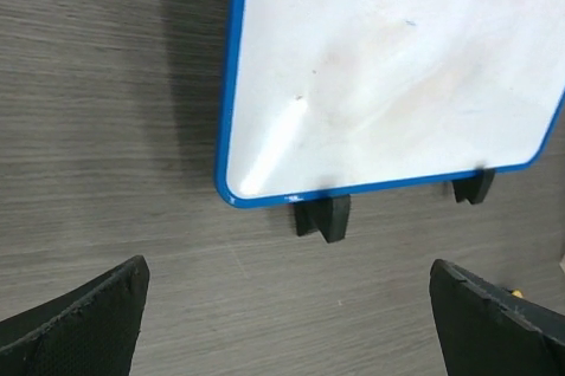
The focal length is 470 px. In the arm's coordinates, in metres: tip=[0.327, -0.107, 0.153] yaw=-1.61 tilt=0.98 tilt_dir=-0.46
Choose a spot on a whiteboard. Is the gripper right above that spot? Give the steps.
Whiteboard: at (422, 54)
Spot straight below the gripper: (167, 239)
Offset right in the image ≈ 0.129 m
Offset up in the image ≈ 0.108 m
Image right, in the arm's axes = (cos(yaw), sin(yaw)) = (cos(-1.61), sin(-1.61)) = (-0.039, -0.999)
Image up, in the arm's axes = (-sin(yaw), cos(yaw)) = (0.999, -0.039)
Move = offset right × image right + offset up × image up = 0.129 × (-0.039, -0.999) + 0.108 × (0.999, -0.039) = (0.103, -0.133) m
Goal = tip + move = (0.327, -0.107) + (0.103, -0.133) = (0.430, -0.240) m
Length of the move = √(0.103² + (-0.133)²) = 0.168 m
Lined up (within 0.02 m)? 0.168 ≥ 0.02, so no
